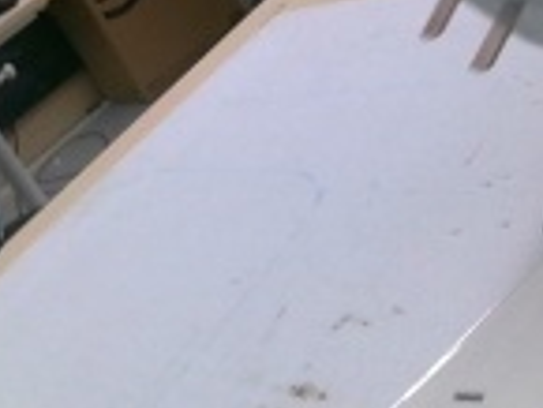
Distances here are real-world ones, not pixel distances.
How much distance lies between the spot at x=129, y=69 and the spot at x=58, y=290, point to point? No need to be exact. 2271 millimeters
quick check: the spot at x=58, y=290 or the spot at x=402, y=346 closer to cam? the spot at x=402, y=346
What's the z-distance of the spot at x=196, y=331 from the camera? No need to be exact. 351 millimeters
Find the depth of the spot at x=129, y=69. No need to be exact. 2628 millimeters
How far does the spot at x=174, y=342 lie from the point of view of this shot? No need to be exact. 352 millimeters
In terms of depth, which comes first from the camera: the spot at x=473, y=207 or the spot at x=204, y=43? the spot at x=473, y=207
